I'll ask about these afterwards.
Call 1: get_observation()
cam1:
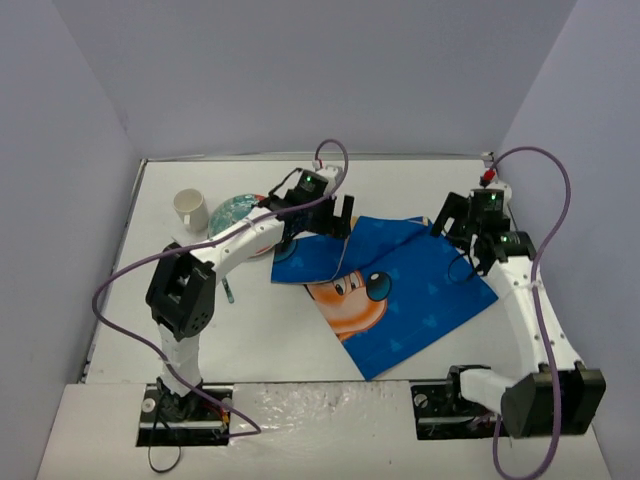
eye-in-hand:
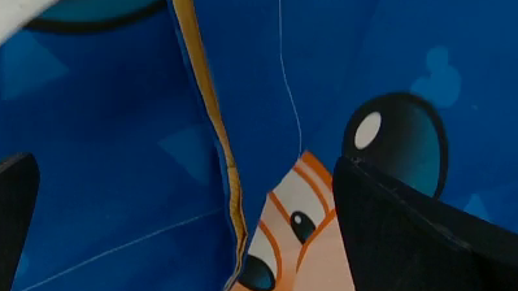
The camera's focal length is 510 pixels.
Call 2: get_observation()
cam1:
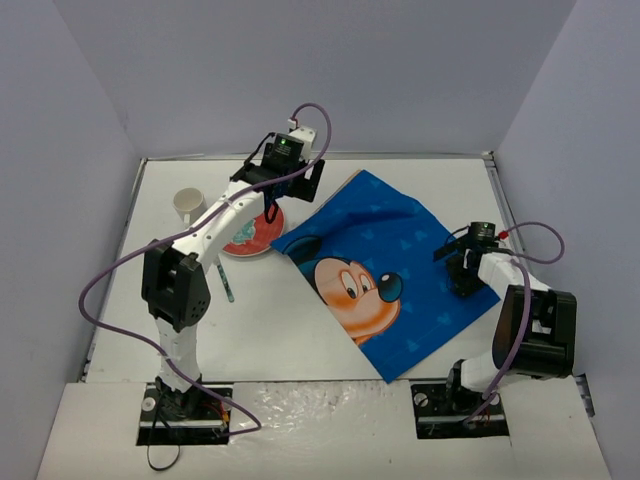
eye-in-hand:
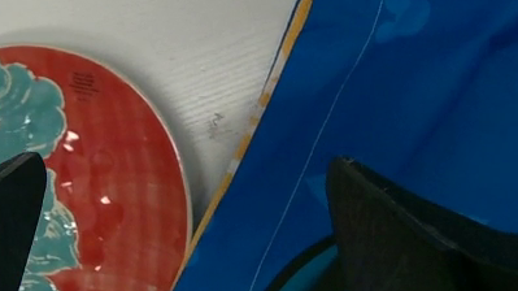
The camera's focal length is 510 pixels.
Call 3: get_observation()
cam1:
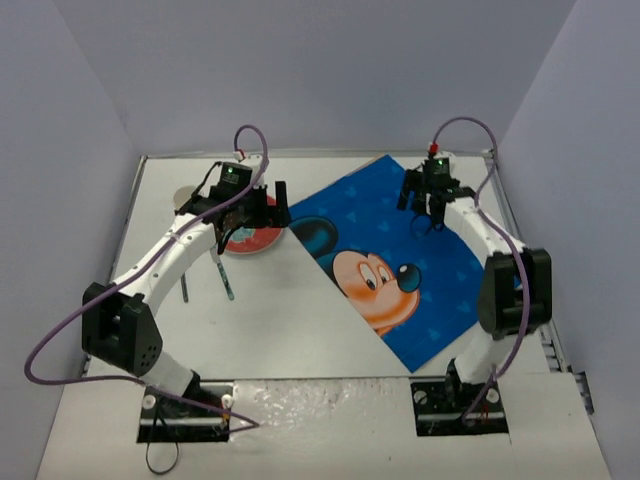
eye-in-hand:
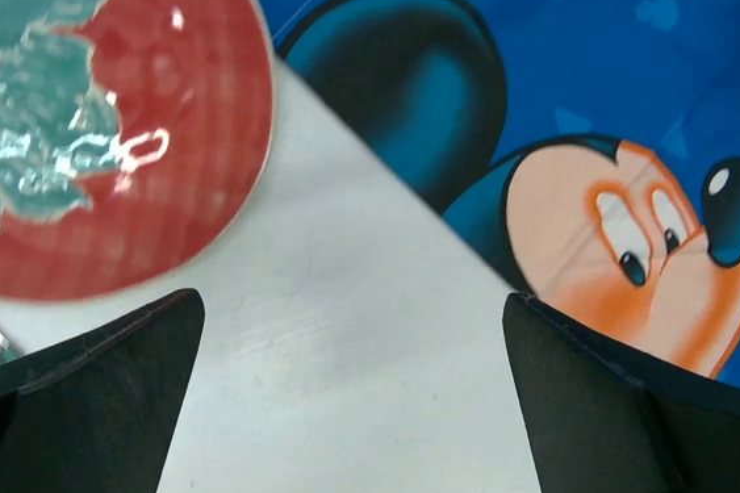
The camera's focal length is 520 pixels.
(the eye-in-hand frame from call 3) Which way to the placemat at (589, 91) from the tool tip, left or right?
My answer: right.
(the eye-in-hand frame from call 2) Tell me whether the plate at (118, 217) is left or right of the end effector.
Looks like left.
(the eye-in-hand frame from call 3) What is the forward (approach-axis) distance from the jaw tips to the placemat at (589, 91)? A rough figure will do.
Something like 23 cm.
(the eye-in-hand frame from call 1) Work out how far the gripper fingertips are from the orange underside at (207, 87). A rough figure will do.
11 cm in a straight line.
